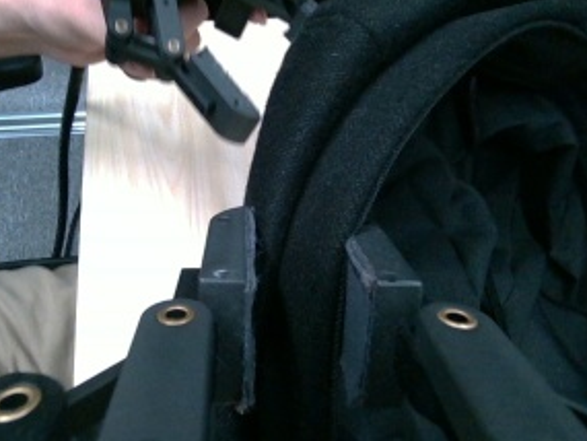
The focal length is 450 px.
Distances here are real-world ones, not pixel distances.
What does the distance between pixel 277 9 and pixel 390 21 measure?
0.157 metres

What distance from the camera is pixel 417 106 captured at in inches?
3.63

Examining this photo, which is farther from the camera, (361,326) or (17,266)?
(17,266)

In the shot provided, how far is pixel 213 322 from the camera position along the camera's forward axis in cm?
6.9

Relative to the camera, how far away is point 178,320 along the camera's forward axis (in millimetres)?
69

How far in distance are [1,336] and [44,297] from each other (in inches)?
1.77

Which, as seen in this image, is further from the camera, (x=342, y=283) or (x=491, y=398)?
(x=342, y=283)

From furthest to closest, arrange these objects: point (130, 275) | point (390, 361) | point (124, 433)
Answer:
point (130, 275), point (390, 361), point (124, 433)

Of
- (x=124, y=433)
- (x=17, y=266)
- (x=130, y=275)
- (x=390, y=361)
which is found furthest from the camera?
(x=17, y=266)

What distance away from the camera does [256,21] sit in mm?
247

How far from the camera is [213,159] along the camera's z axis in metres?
0.356

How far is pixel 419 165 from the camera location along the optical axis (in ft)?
0.604

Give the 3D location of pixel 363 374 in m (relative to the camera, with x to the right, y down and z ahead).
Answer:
(0.012, 0.027, 0.080)

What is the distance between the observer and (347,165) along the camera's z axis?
3.62 inches

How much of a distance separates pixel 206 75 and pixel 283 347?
13.3 cm

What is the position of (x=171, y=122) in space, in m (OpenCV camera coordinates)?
(-0.104, -0.084, 0.372)

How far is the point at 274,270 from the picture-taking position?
0.097 metres

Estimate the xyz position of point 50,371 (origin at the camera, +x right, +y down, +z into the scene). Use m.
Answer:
(-0.197, 0.123, 0.344)

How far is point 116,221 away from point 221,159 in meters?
0.097

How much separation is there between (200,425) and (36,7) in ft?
0.947

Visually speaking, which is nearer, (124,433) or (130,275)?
(124,433)

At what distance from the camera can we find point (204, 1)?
0.790 ft
